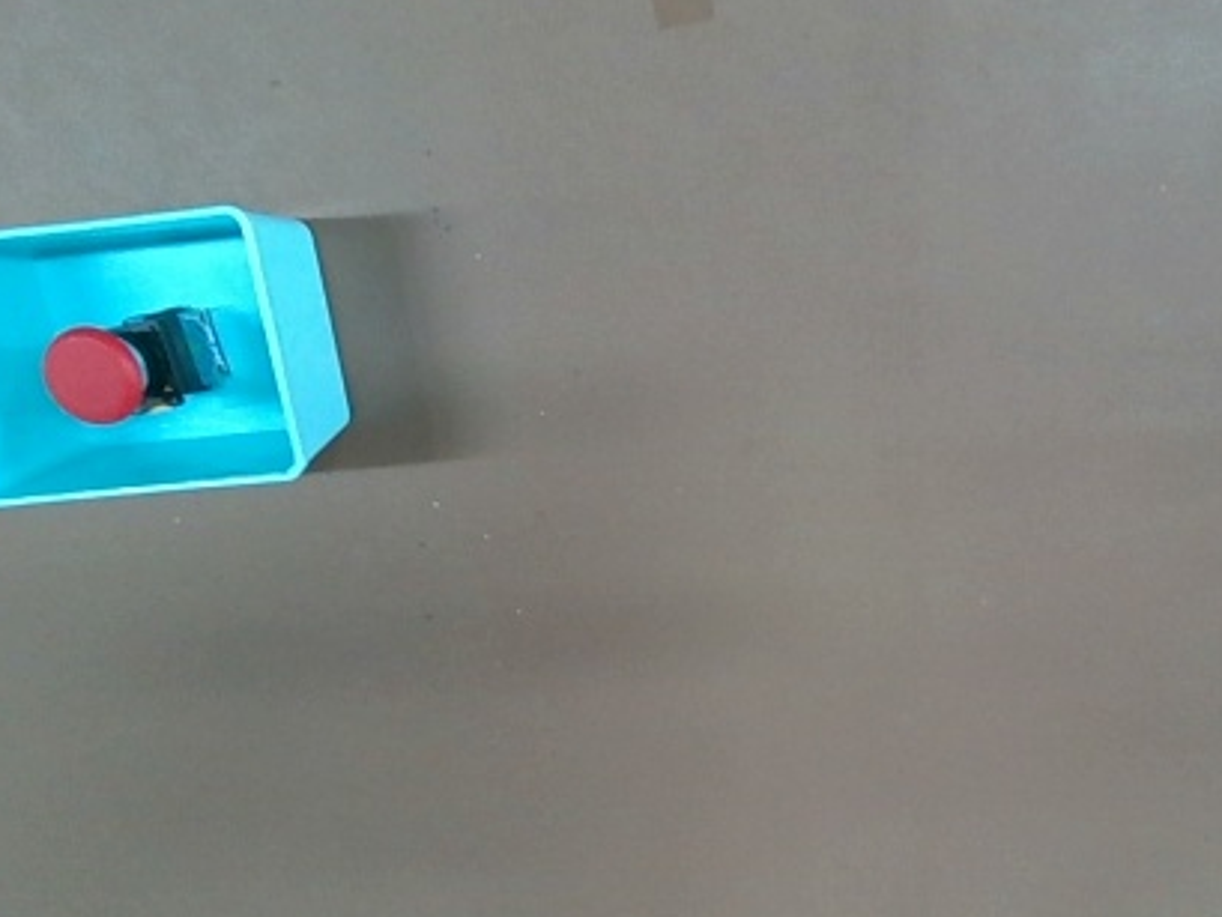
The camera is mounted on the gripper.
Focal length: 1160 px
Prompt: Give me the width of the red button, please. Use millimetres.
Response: roughly 39 mm

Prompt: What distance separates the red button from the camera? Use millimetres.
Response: roughly 449 mm

